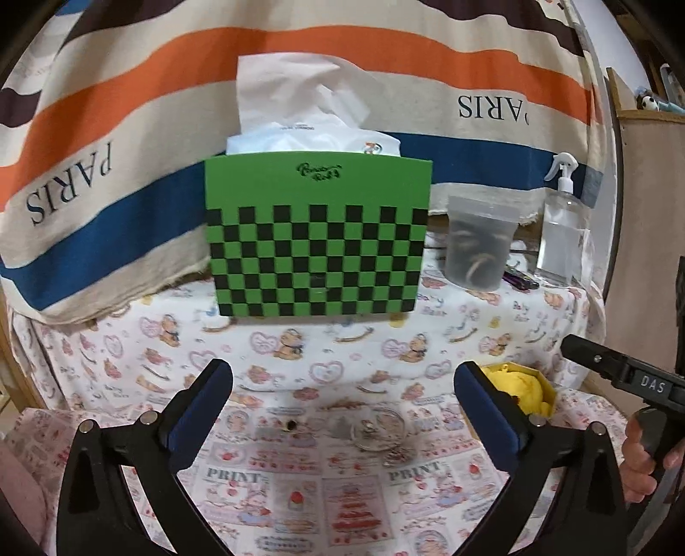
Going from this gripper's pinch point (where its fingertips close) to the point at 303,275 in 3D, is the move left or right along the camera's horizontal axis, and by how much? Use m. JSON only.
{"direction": "left", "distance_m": 0.029}

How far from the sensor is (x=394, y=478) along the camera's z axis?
199 mm

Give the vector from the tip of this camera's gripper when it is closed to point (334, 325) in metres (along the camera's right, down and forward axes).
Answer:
(-0.006, 0.004, 0.118)

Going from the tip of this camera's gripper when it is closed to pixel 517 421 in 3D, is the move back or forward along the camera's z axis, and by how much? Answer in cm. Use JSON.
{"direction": "back", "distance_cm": 7.0}

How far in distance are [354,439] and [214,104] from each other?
367 millimetres

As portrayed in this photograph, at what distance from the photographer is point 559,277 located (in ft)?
1.061

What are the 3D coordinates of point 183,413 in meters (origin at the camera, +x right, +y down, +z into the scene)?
(-0.051, 0.041, 0.066)

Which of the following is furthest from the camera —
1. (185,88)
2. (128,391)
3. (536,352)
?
(536,352)

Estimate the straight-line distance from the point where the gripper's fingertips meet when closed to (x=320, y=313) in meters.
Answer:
0.092

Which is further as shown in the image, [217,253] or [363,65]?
[363,65]

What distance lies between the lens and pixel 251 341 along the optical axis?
9.54 inches

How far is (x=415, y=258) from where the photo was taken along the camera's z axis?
0.211 meters

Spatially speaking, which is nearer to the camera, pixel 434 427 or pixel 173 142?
pixel 173 142

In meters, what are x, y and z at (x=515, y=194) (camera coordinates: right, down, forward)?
(0.245, -0.127, 0.293)

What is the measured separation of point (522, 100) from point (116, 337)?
590mm

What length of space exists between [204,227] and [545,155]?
49.3cm

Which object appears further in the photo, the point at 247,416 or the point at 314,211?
the point at 247,416

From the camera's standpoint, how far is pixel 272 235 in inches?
7.41

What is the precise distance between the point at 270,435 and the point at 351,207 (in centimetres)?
23.9

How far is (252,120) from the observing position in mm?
215

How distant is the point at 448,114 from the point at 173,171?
0.331 m

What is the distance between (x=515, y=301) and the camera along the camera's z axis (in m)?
0.266

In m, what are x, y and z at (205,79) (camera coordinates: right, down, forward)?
(-0.125, -0.190, 0.162)

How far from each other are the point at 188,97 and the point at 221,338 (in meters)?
0.235

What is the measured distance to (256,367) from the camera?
0.253 metres

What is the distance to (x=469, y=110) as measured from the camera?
268 millimetres

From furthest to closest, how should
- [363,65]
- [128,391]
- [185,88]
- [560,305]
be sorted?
[560,305]
[128,391]
[363,65]
[185,88]
